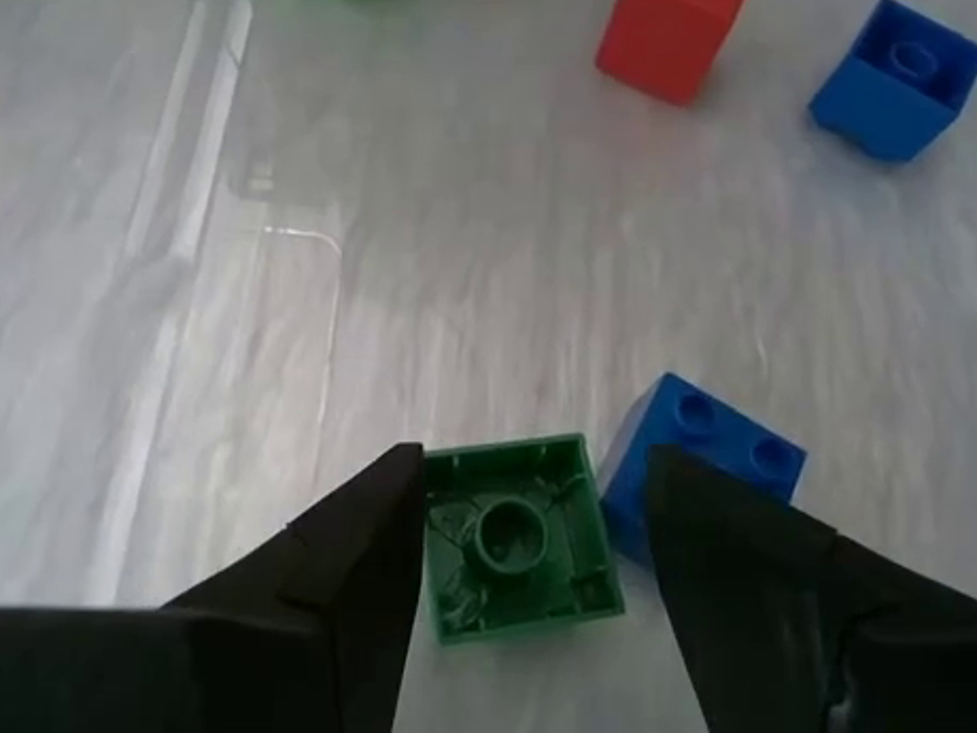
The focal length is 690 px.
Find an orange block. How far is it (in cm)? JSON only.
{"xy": [678, 7], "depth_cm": 17.4}
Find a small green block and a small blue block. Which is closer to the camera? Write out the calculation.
Small green block: at (521, 574), depth ≈ 11.6 cm
Small blue block: at (890, 98), depth ≈ 18.0 cm
Depths: 11.6 < 18.0
Closer to the camera: small green block
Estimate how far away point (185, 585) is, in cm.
13.1
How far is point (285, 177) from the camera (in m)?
0.172
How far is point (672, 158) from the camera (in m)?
0.189
